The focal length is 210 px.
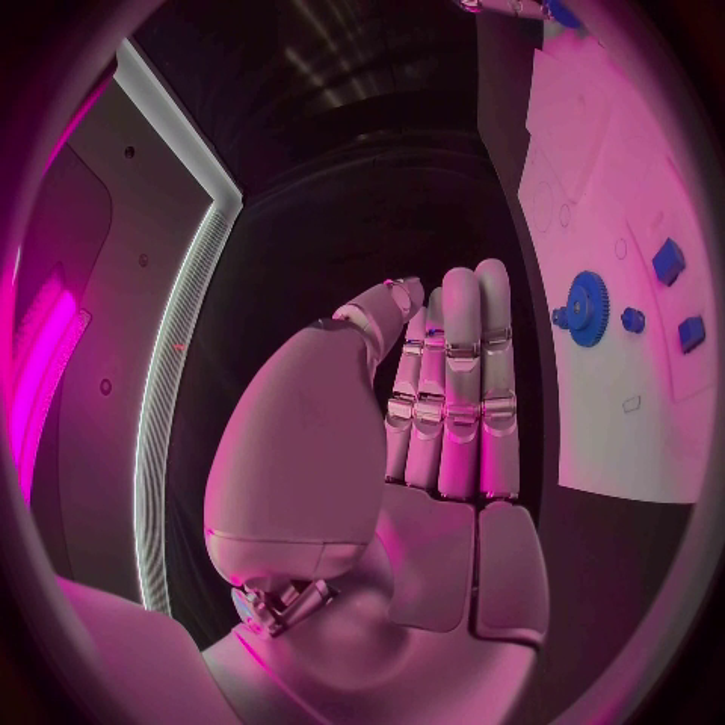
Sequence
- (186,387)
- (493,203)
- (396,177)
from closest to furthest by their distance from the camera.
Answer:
(493,203) < (396,177) < (186,387)

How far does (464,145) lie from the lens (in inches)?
26.18

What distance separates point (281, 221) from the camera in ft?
3.308

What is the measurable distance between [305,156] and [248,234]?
627 millimetres

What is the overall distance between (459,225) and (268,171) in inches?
64.40

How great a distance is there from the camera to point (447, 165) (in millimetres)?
656

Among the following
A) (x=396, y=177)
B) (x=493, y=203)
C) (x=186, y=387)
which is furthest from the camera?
(x=186, y=387)

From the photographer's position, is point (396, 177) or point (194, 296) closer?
point (396, 177)

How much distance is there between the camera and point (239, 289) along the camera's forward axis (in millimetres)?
996

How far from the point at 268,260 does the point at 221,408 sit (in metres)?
0.638

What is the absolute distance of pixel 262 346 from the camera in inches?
31.07

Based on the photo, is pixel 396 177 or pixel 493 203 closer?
pixel 493 203

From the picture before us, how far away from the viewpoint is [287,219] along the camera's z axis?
98.1 cm

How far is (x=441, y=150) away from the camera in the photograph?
70.0cm

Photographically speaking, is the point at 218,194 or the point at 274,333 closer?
the point at 274,333

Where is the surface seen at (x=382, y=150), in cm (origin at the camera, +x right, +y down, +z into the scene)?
(8.9, -89.3, 85.2)

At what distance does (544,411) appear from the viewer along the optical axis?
23.3 centimetres

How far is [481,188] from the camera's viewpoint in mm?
589

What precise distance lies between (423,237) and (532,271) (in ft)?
1.320

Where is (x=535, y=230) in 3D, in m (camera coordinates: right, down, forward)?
(0.275, -0.172, 0.236)

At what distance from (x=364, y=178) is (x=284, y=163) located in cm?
93.6

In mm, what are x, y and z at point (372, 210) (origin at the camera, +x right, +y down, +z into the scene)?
(25, -487, 734)

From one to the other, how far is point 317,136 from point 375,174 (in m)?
0.692
